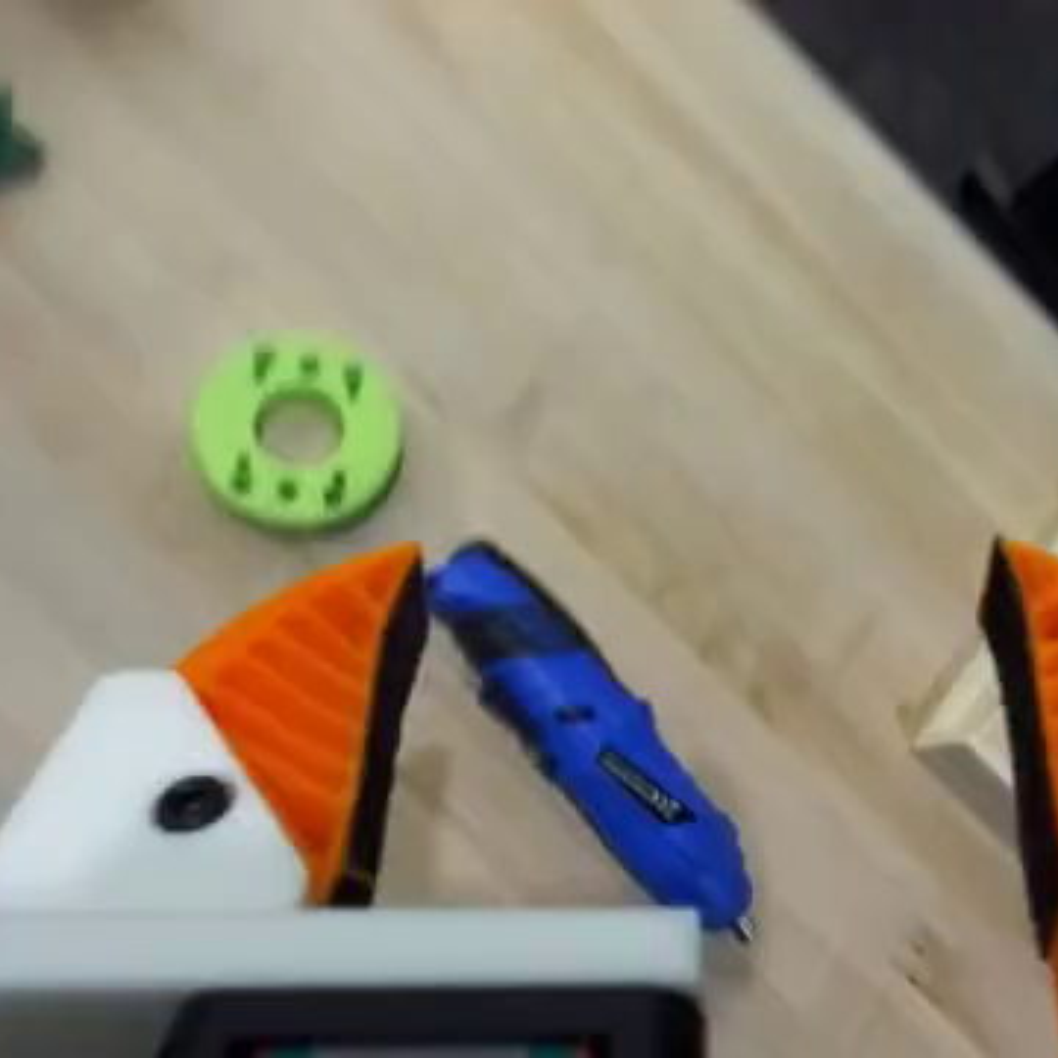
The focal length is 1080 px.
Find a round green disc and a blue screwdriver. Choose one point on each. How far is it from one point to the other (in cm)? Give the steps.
Round green disc: pixel (301, 498), depth ≈ 46.8 cm
Blue screwdriver: pixel (556, 692), depth ≈ 46.7 cm
Difference across the image ≈ 14.0 cm
Depth difference = 46.8 − 46.7 = 0.1 cm
Distance = √(difference across the image² + depth difference²) = √(14.0² + 0.1²) = 14.0 cm
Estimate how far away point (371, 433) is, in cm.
48.5
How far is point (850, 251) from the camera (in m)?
0.626
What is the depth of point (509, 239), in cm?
55.5
